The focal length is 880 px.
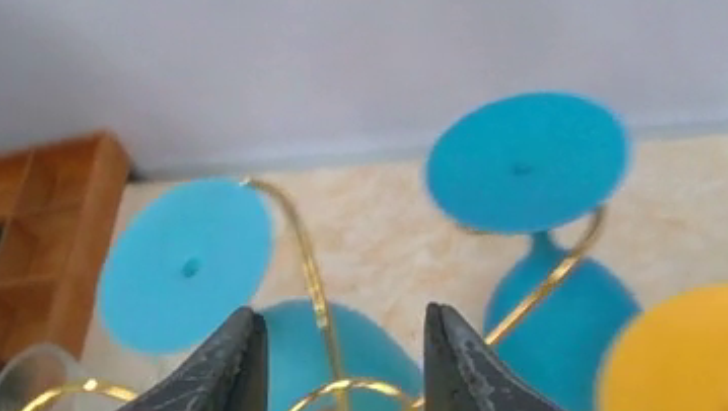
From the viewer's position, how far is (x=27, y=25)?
2.572 ft

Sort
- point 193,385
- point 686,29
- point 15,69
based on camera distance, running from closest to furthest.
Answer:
point 193,385
point 686,29
point 15,69

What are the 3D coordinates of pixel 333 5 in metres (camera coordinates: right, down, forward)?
(-0.024, -0.160, 0.702)

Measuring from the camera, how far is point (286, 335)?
0.376 metres

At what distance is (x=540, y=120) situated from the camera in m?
0.331

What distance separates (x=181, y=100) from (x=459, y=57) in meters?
0.274

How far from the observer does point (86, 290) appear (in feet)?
2.645

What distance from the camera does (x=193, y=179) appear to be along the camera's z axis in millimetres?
887

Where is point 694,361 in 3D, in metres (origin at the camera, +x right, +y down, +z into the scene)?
(0.092, 0.043, 0.242)

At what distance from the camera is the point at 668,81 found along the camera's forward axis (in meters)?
0.703

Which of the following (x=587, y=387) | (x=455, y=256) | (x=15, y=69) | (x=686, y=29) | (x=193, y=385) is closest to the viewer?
(x=193, y=385)

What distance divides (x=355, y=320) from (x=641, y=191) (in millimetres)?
357

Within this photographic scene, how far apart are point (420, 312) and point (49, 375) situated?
0.283 m

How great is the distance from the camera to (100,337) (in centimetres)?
78.9

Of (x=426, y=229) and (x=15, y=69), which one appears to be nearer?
(x=426, y=229)

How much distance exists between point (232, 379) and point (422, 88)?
0.668 m

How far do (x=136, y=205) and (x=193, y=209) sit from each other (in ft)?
1.823

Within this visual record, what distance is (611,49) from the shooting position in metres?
0.689

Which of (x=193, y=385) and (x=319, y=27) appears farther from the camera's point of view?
(x=319, y=27)

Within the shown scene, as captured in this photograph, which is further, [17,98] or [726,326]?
[17,98]

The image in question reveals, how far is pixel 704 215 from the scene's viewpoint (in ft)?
2.142

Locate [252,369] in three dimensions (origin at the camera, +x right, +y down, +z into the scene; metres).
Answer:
(-0.015, 0.023, 0.120)

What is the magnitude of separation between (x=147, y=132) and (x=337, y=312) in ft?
1.742
